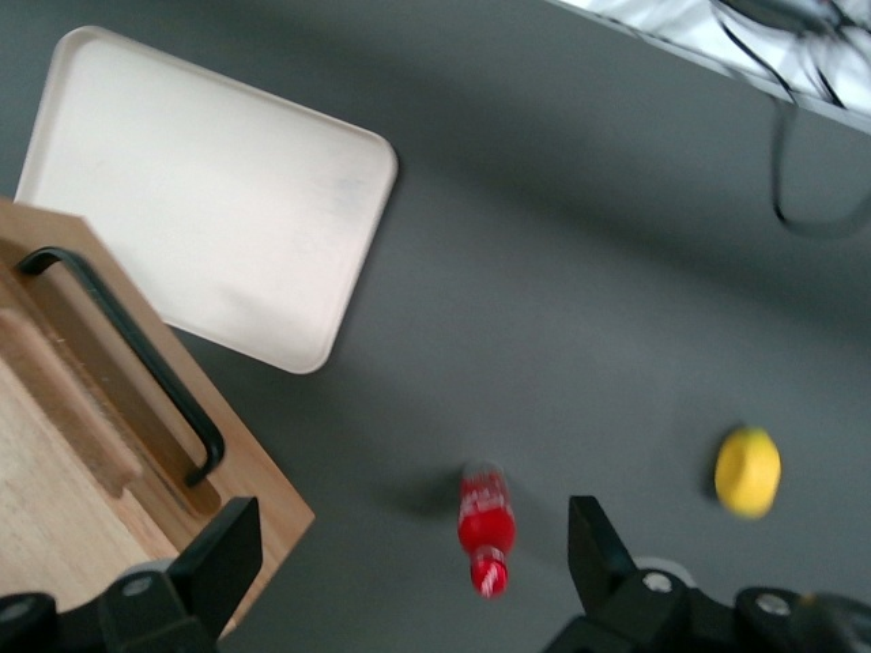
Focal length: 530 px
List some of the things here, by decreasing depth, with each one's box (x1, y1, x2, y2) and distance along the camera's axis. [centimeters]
- white tray: [16, 27, 396, 373], 56.7 cm
- yellow lemon: [714, 427, 781, 518], 51.8 cm
- red soda bottle: [457, 463, 516, 599], 45.0 cm
- wooden box: [0, 199, 313, 622], 27.8 cm

